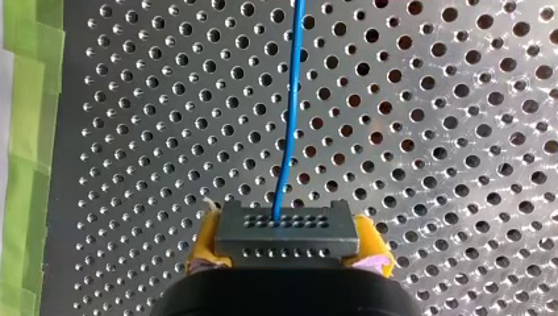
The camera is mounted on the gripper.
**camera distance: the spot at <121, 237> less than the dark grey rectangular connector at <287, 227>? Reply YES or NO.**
NO.

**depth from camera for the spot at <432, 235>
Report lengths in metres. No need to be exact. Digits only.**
0.27

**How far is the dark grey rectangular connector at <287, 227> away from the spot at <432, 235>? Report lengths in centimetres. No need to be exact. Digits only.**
18

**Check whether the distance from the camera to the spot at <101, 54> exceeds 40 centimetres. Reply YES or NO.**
NO.

